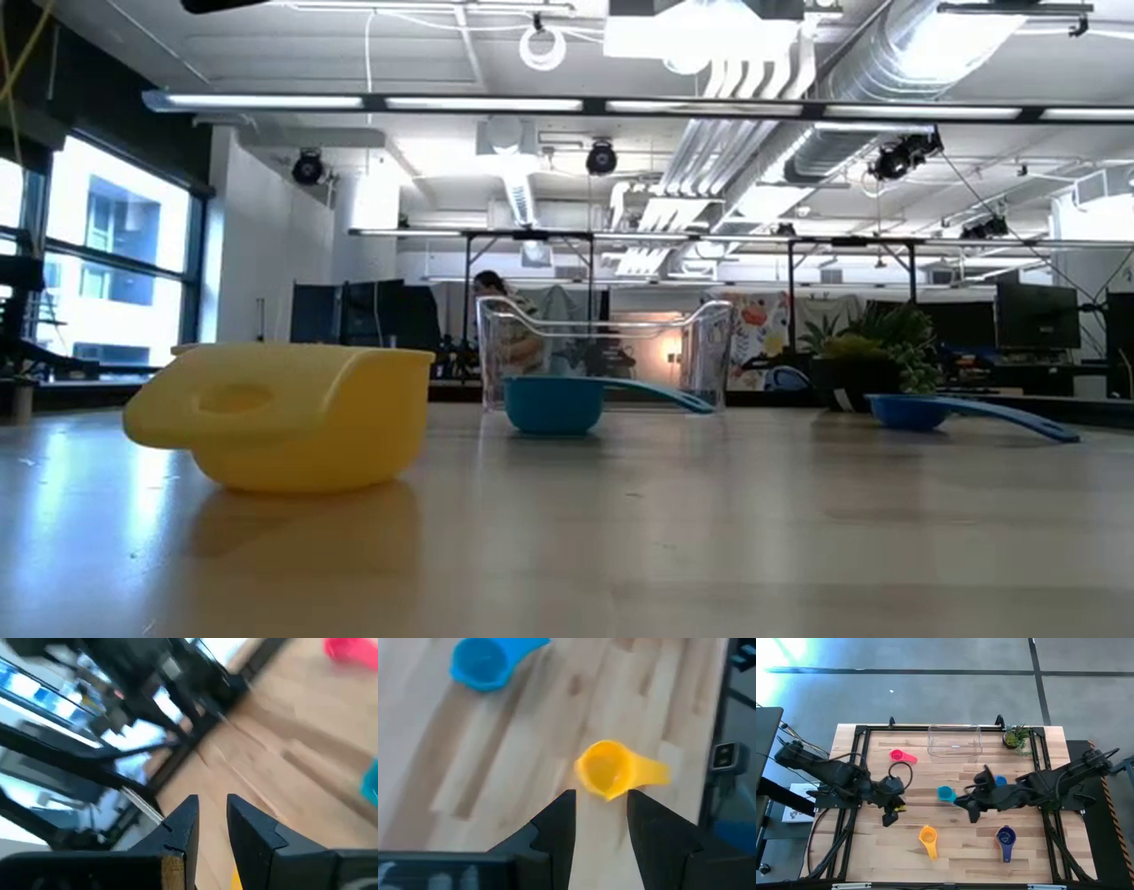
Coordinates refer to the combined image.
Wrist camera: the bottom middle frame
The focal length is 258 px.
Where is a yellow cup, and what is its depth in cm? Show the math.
Location: (612, 768)
Edges: (609, 801), (632, 752)
Size in the image = √((632 - 609)² + (801 - 752)²) = 54 px
True size ≈ 7.1 cm
Distance = focal length × true size / size in the image = 258 × 7.1 / 54 = 33.9 cm
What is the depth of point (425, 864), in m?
0.035
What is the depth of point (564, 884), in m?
0.078
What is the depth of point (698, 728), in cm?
43.9
